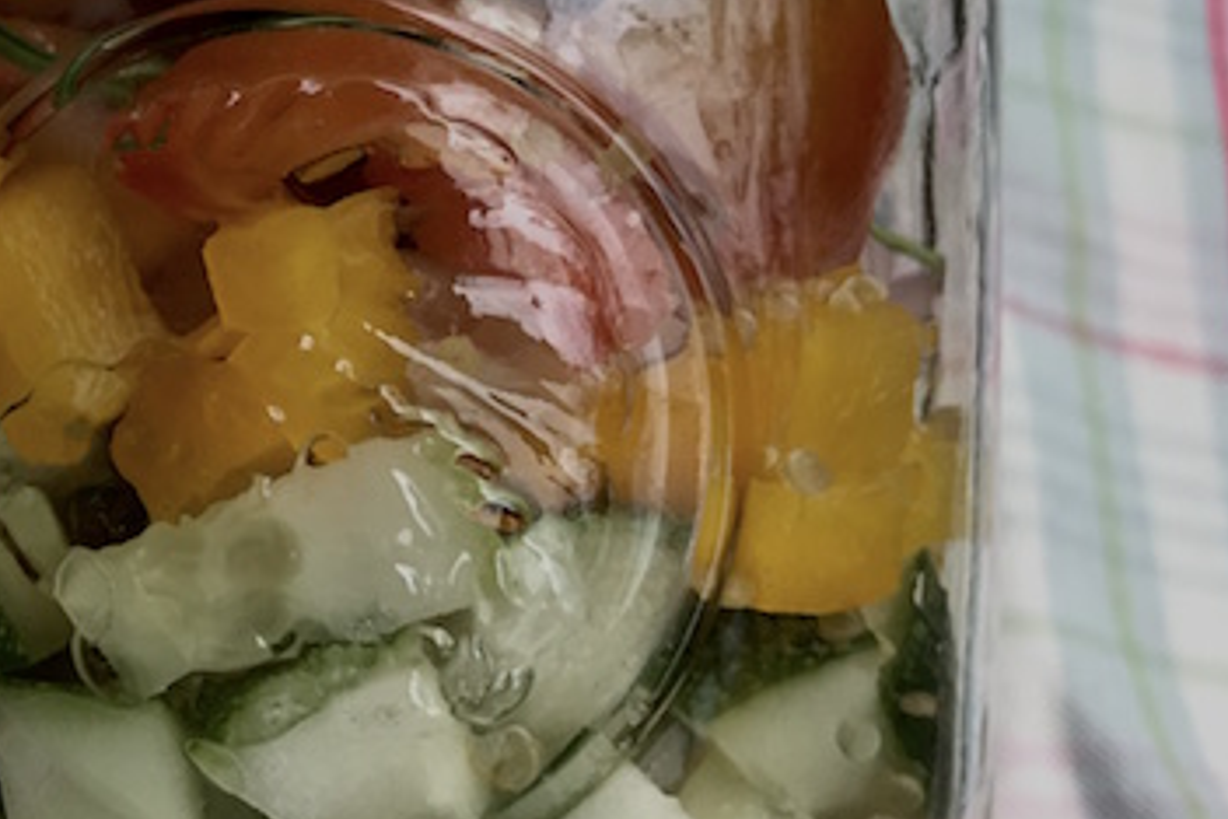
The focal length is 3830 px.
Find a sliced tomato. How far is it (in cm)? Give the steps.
Pixel: (414, 145)
Edge pixels: (162, 75), (666, 271)
Apparent size = sqrt((666 - 162)^2 + (271 - 75)^2) = 541 px
True size: about 2.9 cm
Distance = focal length * true size / apparent size = 3830 * 2.9 / 541 = 20.5 cm
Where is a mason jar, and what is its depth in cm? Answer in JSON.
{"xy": [355, 148], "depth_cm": 20.3}
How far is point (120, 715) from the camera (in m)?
0.200
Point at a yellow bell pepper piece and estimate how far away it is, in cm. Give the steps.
Pixel: (795, 442)
Edge pixels: (610, 376), (963, 505)
Apparent size = sqrt((963 - 610)^2 + (505 - 376)^2) = 376 px
True size: about 2.1 cm
Distance = focal length * true size / apparent size = 3830 * 2.1 / 376 = 21.4 cm
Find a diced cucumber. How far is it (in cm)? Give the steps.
Pixel: (288, 565)
Edge pixels: (78, 628), (481, 509)
Apparent size = sqrt((481 - 78)^2 + (628 - 509)^2) = 420 px
True size: about 2.2 cm
Distance = focal length * true size / apparent size = 3830 * 2.2 / 420 = 20.1 cm
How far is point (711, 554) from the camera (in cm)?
20.8
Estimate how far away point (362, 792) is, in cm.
19.8
